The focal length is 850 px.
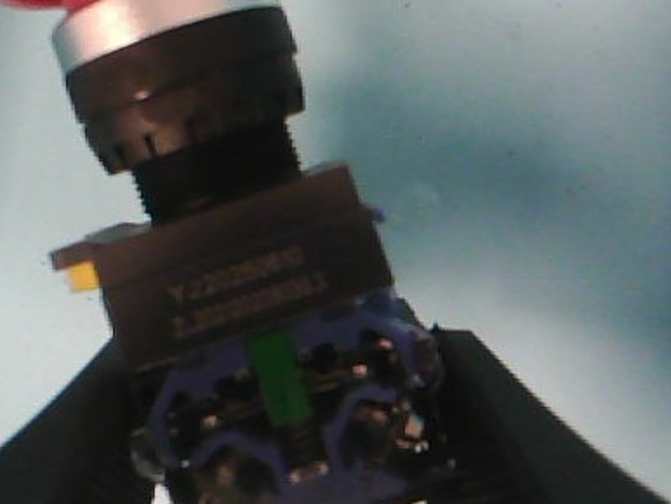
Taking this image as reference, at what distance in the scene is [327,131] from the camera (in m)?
0.181

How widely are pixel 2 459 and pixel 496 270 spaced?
0.117 meters

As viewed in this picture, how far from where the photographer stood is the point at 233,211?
0.095 meters

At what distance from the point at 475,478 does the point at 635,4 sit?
0.111 metres

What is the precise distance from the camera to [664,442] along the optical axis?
17.4 centimetres

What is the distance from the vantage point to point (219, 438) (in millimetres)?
100

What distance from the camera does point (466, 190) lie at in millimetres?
177

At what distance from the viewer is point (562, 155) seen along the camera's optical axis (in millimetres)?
173

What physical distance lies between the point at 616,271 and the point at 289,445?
0.316 feet

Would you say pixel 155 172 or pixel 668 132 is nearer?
pixel 155 172

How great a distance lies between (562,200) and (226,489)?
0.327 ft

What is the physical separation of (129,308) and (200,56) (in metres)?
0.029

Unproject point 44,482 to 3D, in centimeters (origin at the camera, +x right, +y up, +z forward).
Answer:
(-2.6, -2.0, 7.7)

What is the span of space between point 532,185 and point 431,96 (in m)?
0.027

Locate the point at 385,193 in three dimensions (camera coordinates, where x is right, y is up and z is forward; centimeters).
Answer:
(1.0, 1.2, 17.9)

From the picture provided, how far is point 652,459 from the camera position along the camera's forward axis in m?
0.175

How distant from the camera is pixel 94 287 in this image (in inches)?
3.84

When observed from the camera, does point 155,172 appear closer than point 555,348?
Yes

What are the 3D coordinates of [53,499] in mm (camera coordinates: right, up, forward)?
(-24, -21, 74)

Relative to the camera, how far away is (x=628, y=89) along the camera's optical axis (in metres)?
0.170
